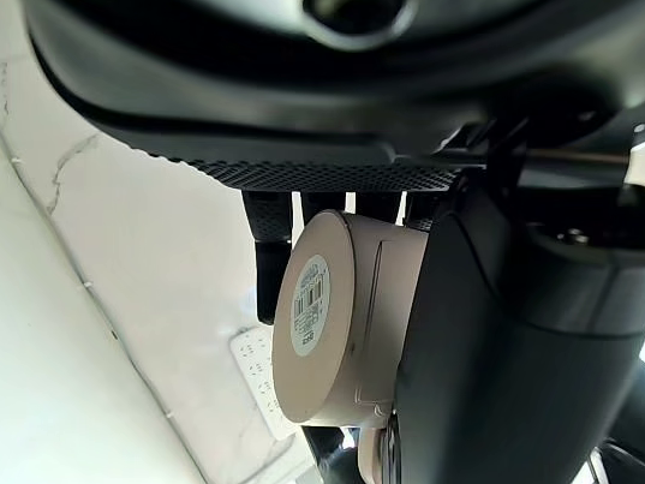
Comparing the surface at column 203, row 248 and the surface at column 189, row 462, the more distant object is the surface at column 203, row 248.
The segment joining the surface at column 431, row 324 and the surface at column 303, row 411 has a length of 55 millimetres.
The surface at column 222, row 348 and the surface at column 449, row 95 differ in depth, and the closer of them is the surface at column 449, row 95.
